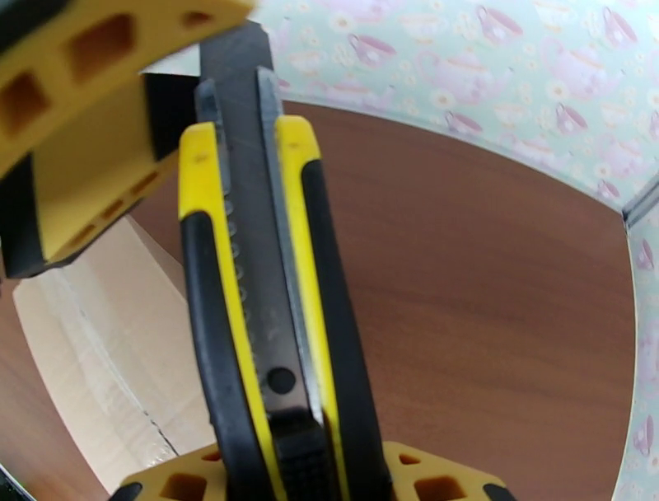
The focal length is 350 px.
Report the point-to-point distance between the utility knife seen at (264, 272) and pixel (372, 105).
52.7 centimetres
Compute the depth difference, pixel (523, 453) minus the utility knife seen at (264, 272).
23.4 centimetres
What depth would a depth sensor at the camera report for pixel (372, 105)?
50.4 centimetres
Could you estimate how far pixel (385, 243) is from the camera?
39.6 centimetres
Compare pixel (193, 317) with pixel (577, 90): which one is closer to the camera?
pixel (193, 317)
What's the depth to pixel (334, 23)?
38.0 centimetres
